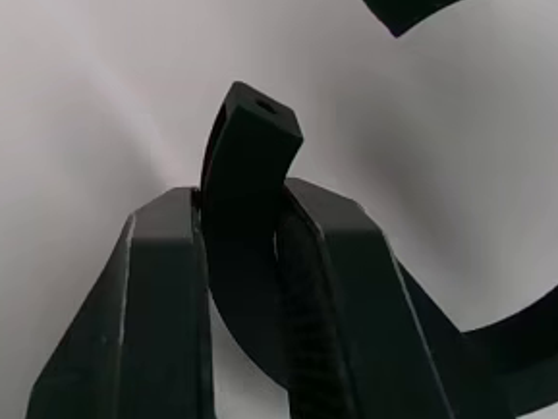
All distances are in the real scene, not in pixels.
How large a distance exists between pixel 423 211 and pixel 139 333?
0.284ft

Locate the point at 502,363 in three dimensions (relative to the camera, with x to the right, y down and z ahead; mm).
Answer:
(32, 22, 117)

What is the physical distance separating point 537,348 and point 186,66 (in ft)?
0.25

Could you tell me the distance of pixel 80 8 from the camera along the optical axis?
0.461 feet

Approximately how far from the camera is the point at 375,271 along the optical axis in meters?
0.07

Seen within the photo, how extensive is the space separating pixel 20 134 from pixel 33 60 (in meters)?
0.01

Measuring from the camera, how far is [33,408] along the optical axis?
6.2cm

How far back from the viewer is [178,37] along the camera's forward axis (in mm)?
143

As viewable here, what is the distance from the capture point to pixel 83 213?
130 mm

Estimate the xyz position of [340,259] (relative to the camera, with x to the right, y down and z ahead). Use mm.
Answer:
(6, 5, 75)

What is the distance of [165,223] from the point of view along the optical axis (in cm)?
8.0

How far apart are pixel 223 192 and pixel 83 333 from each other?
0.098 ft

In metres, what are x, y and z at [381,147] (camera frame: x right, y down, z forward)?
(0.019, -0.012, 0.144)

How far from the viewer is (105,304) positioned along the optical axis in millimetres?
70

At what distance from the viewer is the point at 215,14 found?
5.74 inches

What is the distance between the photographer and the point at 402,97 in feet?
0.47
